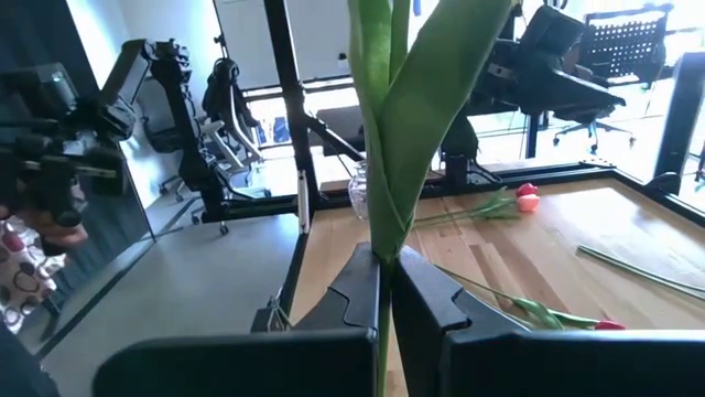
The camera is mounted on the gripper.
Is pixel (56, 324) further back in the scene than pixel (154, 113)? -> No
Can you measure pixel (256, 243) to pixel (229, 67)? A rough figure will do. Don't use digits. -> One hundred twenty-seven centimetres
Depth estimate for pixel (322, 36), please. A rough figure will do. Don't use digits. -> Three hundred eleven centimetres
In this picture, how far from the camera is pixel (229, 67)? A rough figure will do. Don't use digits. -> Two hundred fifty-five centimetres
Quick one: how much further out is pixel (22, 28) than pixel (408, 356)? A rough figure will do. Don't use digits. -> One hundred eighty-eight centimetres
